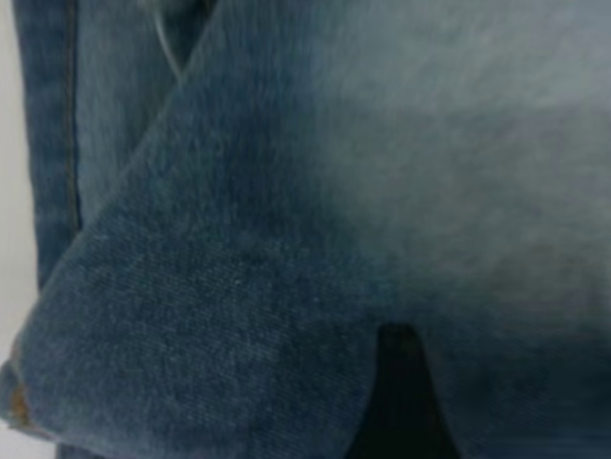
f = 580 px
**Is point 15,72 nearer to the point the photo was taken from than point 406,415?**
No.

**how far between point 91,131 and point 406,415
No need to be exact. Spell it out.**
Twelve centimetres.

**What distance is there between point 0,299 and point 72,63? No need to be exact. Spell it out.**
Seven centimetres.

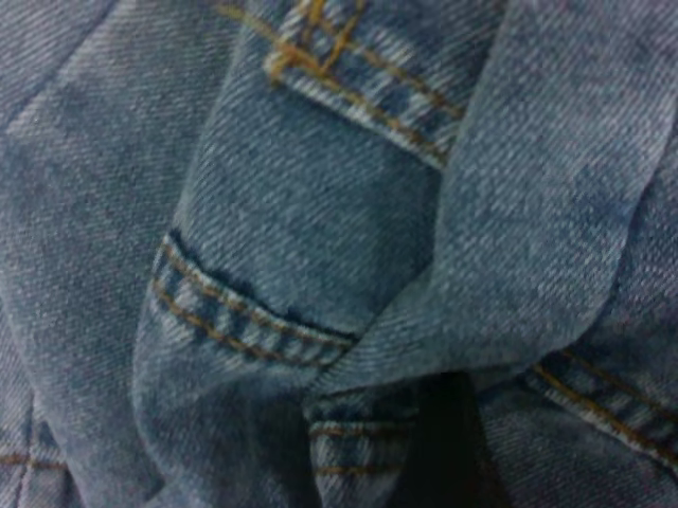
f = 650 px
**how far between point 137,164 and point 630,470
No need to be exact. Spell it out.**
Ten centimetres.

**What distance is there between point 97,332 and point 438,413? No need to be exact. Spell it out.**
Six centimetres.

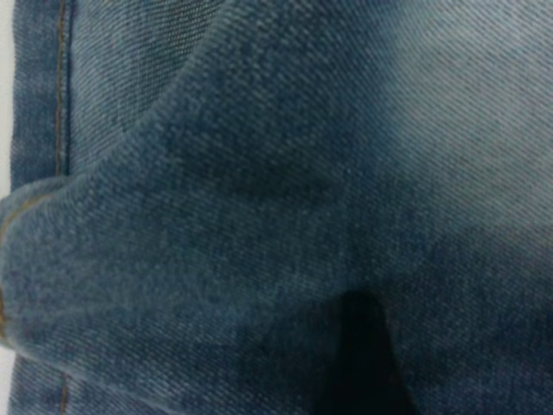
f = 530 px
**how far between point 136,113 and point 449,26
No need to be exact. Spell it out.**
Seven centimetres.

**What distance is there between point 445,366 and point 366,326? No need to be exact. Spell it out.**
Three centimetres.

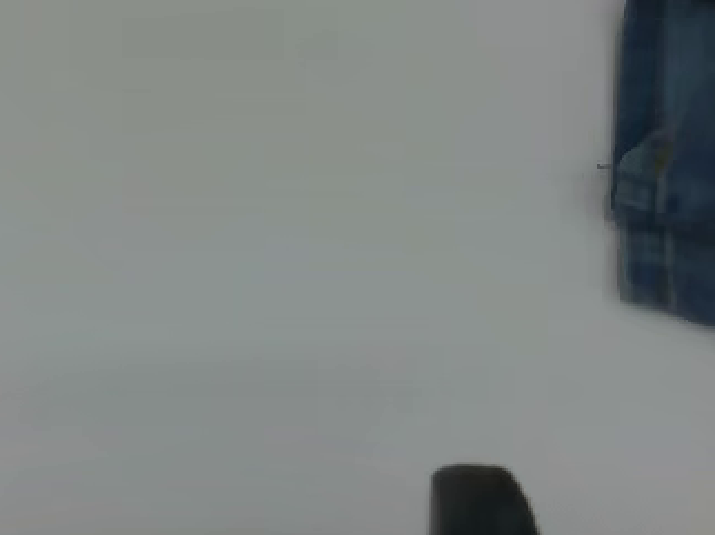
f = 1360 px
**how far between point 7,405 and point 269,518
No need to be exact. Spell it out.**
Ten centimetres.

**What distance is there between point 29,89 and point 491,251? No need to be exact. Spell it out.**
Twenty-one centimetres.

